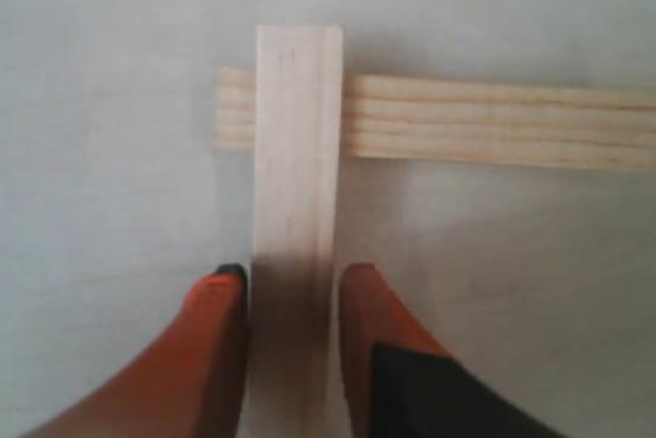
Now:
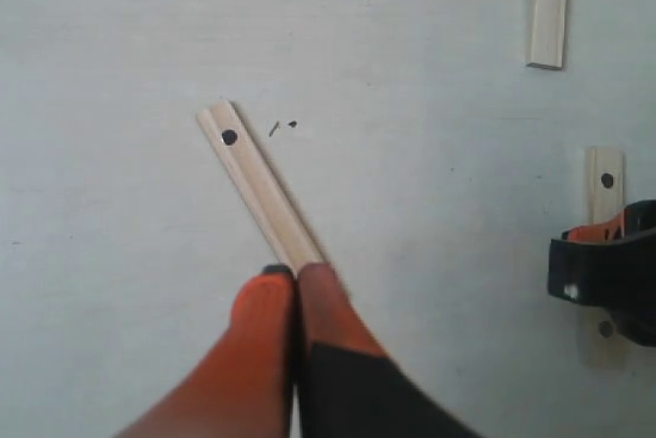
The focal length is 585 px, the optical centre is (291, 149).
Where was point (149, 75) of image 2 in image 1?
out of view
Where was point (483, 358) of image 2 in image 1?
out of view
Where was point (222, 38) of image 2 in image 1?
out of view
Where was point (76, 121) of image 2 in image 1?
out of view
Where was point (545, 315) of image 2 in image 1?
out of view
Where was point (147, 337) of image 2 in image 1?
out of view
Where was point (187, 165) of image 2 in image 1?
out of view
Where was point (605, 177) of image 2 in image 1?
out of view
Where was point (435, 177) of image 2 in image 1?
out of view
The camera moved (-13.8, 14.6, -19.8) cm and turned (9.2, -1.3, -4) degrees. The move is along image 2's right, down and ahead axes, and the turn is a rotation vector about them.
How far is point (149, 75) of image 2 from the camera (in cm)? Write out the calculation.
Match in image 1: out of view, so can't triangulate
Depth by eye ≈ 28.6 cm
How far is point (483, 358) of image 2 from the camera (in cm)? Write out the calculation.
Match in image 1: out of view, so can't triangulate
Depth by eye ≈ 28.5 cm
